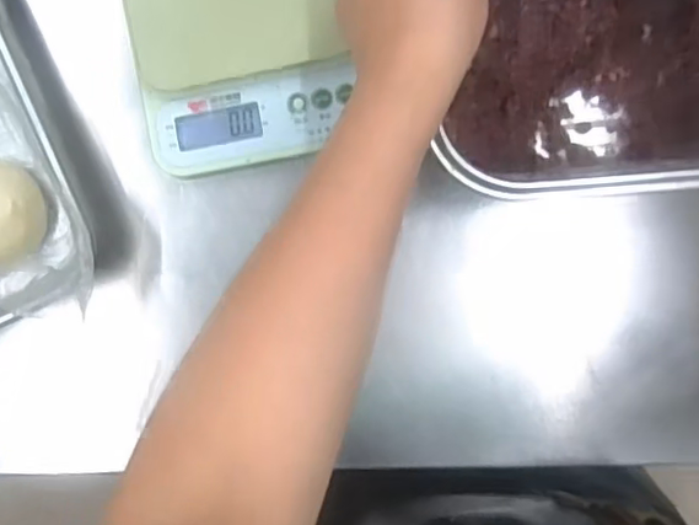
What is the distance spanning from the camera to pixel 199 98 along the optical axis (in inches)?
17.29

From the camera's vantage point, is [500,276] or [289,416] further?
[500,276]

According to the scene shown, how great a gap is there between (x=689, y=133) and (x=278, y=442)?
32.6 centimetres

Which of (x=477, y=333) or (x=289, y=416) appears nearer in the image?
(x=289, y=416)

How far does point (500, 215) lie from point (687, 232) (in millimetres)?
117

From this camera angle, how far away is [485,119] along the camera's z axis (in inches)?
17.04

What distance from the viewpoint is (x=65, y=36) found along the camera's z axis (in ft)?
1.55

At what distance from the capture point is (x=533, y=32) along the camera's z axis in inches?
16.34

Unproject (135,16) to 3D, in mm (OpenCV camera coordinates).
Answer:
(-131, -150, 424)

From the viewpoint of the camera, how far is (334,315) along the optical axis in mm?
294

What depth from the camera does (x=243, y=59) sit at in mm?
434

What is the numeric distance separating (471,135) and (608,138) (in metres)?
0.10

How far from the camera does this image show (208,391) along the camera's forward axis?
0.27 meters

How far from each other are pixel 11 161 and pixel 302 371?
0.924ft

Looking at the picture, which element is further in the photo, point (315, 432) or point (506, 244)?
point (506, 244)

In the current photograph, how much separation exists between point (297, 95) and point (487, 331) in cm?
19.7

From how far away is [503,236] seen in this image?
478mm

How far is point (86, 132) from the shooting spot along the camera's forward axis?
18.43 inches

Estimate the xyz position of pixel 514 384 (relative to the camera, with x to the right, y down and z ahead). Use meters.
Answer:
(0.105, 0.079, 0.488)

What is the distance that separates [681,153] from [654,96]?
38 mm

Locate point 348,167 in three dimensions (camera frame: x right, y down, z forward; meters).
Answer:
(-0.001, -0.041, 0.311)
